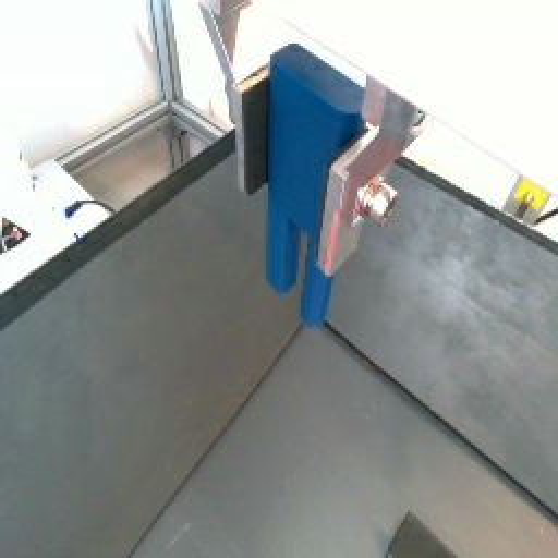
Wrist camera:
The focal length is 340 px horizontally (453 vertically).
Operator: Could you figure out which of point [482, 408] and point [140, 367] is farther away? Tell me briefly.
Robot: The more distant is point [482, 408].
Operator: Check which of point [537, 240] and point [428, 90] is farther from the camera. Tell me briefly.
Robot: My answer is point [537, 240].
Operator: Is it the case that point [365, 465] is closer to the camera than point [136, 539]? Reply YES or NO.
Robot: NO
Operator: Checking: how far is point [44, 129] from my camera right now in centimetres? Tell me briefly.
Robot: 69.8 cm from the camera.
